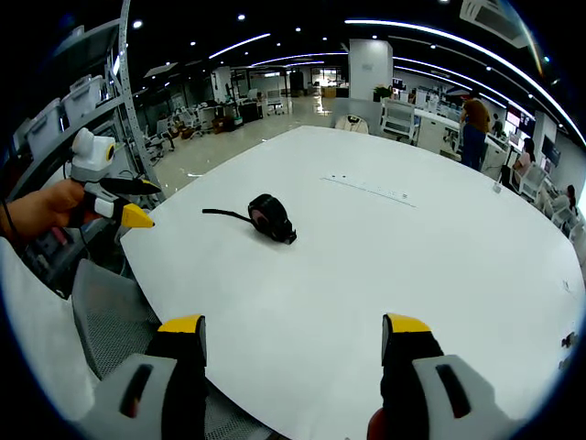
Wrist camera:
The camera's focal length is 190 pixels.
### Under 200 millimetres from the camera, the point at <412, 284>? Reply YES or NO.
NO

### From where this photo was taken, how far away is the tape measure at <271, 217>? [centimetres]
36.5 centimetres

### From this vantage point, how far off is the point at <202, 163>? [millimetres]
2779 millimetres

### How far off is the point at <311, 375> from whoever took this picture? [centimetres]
20.9 centimetres

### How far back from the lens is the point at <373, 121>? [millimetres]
1382 millimetres

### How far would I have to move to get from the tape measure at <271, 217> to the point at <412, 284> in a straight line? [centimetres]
29.4 centimetres

